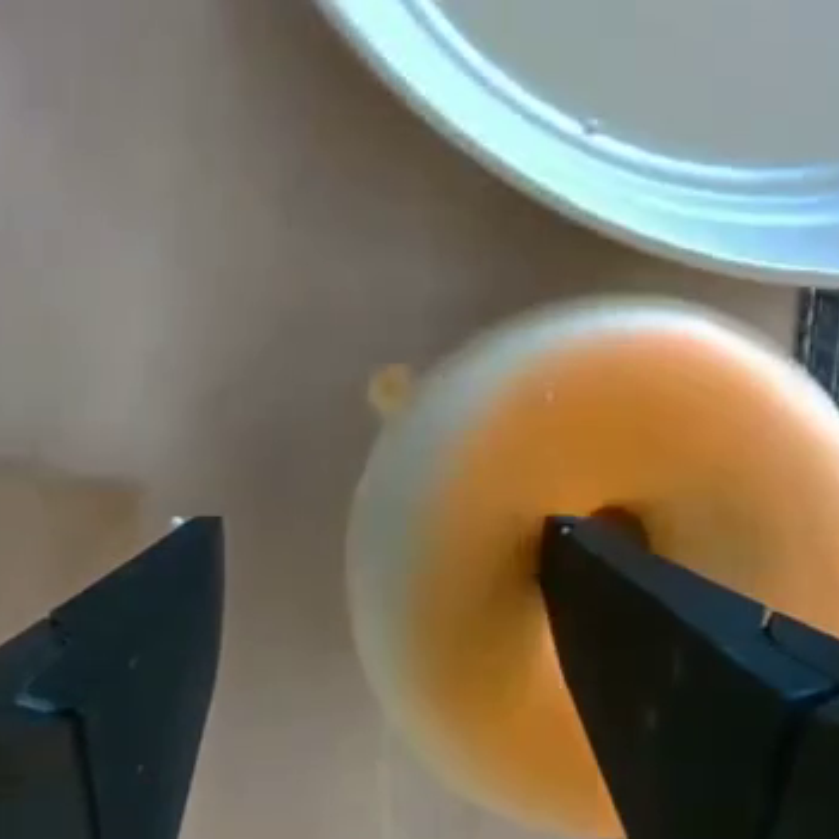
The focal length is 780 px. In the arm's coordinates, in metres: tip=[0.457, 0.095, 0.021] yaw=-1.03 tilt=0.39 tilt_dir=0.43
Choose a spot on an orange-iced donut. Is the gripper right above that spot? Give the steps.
Orange-iced donut: at (689, 455)
Going straight down, the gripper lands at: (401, 559)
Offset right in the picture ≈ 0.039 m
Offset up in the picture ≈ 0.015 m
Picture right, in the arm's axes = (cos(yaw), sin(yaw)) = (cos(-1.03), sin(-1.03)) = (0.515, -0.857)
Picture up, in the arm's axes = (-sin(yaw), cos(yaw)) = (0.857, 0.515)
Move = offset right × picture right + offset up × picture up = 0.039 × (0.515, -0.857) + 0.015 × (0.857, 0.515) = (0.033, -0.026) m
Target = tip + move = (0.457, 0.095) + (0.033, -0.026) = (0.490, 0.069) m
Distance to move = √(0.033² + (-0.026)²) = 0.042 m
Lined up (within 0.02 m)? 0.042 ≥ 0.02, so no
